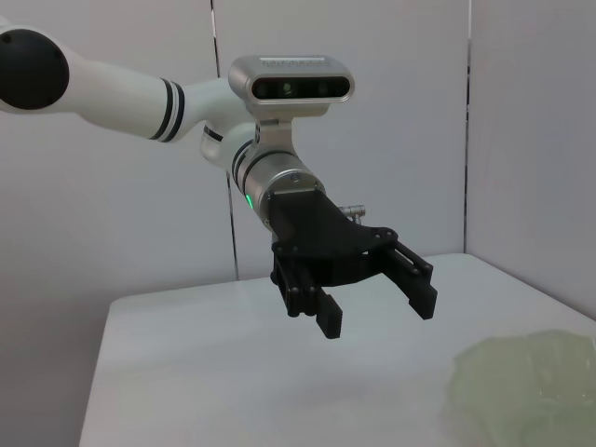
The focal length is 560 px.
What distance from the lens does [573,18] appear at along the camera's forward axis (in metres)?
0.704

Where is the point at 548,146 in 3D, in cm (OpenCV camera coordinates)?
(33.3, -10.6, 77.7)

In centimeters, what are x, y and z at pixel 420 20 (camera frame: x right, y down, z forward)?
(18.3, -32.1, 89.5)

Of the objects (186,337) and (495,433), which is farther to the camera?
(186,337)

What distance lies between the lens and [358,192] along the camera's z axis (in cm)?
94.4

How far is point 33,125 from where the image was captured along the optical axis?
796mm

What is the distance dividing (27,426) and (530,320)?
772mm

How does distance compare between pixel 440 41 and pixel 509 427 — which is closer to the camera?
pixel 509 427

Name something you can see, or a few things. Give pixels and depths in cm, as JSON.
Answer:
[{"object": "fruit plate", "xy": [521, 386], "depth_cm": 53.3}]

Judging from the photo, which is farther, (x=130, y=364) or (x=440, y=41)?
(x=440, y=41)

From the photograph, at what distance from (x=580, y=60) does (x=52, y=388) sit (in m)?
0.888

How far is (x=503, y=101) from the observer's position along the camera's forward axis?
0.859 metres

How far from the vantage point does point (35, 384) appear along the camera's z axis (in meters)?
0.886

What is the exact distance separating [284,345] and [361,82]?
44.5 cm

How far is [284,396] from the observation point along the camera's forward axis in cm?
57.2

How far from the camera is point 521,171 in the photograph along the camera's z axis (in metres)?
0.836

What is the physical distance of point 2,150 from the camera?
79.3 centimetres

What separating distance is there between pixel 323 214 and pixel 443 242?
2.096ft
